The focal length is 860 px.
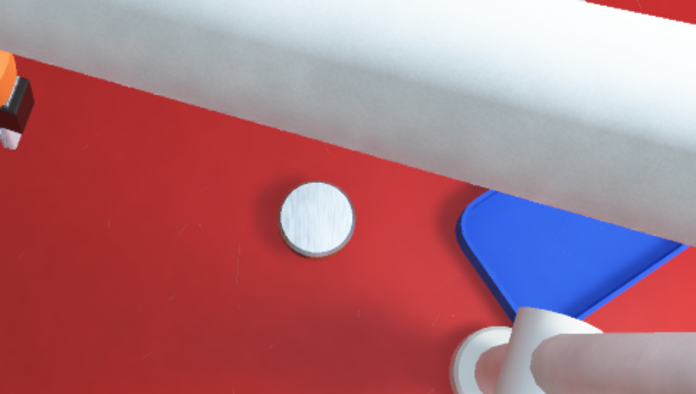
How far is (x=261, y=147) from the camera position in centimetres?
98.0

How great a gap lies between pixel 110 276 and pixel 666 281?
0.610 meters

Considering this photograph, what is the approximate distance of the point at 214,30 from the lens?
24.3 cm

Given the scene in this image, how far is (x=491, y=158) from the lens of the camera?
0.231 m

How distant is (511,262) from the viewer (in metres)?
0.965

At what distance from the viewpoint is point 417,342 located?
941 mm

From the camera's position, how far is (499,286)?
0.925 metres

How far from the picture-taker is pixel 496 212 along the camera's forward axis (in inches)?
38.46

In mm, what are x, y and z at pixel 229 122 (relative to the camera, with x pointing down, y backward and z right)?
(-86, -984, -137)

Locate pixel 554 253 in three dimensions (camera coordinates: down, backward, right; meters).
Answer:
(0.062, -0.970, 0.226)

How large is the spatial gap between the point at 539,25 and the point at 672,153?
4.6 centimetres

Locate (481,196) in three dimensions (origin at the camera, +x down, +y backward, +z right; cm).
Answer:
(-0.1, -94.6, 14.4)

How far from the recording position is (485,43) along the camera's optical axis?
8.85 inches

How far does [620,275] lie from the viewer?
96.9cm

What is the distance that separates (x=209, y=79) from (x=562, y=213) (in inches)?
30.88
